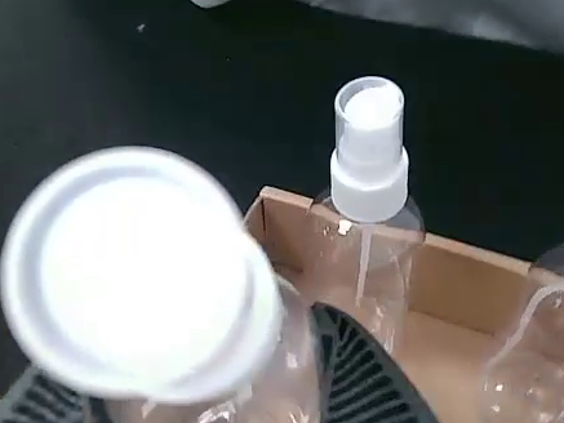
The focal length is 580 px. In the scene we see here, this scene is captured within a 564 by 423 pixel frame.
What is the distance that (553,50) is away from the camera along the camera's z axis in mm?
366

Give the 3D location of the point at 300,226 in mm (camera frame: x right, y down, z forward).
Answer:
(8, 7, 268)

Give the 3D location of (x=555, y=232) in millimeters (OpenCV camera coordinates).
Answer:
(129, 10, 288)

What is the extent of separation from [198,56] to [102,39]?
75 mm

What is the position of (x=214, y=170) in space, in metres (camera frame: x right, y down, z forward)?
(-0.038, -0.023, 0.329)

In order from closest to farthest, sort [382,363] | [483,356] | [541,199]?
[382,363] → [483,356] → [541,199]

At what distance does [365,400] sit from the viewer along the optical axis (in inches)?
3.89

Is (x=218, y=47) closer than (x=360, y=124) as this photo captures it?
No

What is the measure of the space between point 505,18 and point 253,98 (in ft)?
0.514

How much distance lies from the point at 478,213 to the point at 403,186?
0.131 m

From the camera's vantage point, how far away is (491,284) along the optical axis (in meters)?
0.237

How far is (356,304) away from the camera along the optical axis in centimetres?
22.1

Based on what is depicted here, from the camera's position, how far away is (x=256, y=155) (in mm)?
334

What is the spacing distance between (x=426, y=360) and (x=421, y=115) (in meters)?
0.148

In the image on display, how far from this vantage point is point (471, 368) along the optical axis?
253 mm

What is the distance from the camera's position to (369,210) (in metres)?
0.183

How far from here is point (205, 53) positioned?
393 mm

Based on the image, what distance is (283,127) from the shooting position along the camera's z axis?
34.5cm

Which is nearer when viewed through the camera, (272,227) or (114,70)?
(272,227)

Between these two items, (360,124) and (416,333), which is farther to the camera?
(416,333)

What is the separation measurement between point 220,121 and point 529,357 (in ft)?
0.699

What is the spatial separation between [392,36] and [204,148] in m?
0.145

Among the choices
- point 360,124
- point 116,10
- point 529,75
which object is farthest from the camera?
point 116,10
